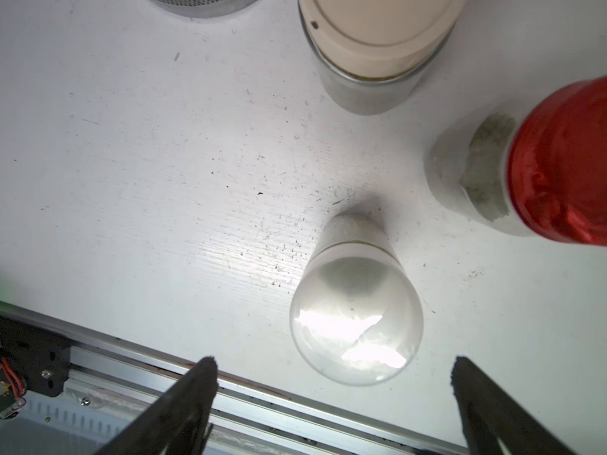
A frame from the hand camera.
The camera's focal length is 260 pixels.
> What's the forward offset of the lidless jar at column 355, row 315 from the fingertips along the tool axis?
1.0 inches
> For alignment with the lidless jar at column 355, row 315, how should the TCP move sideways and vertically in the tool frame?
0.4 inches right and 0.1 inches up
